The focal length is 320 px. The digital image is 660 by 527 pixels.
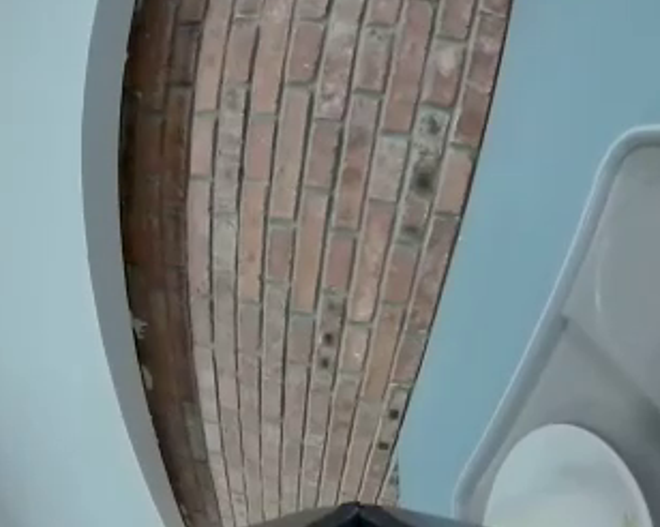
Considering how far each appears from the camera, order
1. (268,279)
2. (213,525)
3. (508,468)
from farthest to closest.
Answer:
(213,525), (268,279), (508,468)

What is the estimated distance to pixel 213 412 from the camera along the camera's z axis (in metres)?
0.81

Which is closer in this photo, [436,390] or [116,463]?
[436,390]

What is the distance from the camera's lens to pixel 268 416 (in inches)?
30.51

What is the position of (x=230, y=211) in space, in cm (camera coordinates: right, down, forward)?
(-20.0, -11.0, 66.7)

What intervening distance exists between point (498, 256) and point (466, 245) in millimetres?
160

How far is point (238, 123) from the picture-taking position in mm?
625

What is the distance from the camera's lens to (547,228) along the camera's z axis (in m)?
0.27

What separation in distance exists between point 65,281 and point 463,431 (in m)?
0.81

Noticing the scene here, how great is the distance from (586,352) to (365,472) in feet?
2.70

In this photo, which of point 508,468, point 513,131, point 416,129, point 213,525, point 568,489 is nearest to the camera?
point 568,489

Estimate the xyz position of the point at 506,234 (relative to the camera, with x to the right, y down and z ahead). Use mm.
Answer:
(212, -44, 371)

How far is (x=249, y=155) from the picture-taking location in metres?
0.64

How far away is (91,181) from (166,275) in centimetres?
25.8

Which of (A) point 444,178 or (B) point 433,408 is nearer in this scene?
(B) point 433,408

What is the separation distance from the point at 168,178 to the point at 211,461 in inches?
31.98

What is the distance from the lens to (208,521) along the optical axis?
0.97 metres

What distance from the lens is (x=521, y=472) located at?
16.5 cm

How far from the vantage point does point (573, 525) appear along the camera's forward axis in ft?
0.33

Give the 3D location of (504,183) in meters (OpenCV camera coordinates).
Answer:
(0.229, -0.118, 0.412)

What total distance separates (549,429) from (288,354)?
62.3 centimetres

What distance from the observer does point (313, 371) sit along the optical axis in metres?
0.72

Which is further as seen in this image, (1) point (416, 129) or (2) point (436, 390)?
(1) point (416, 129)
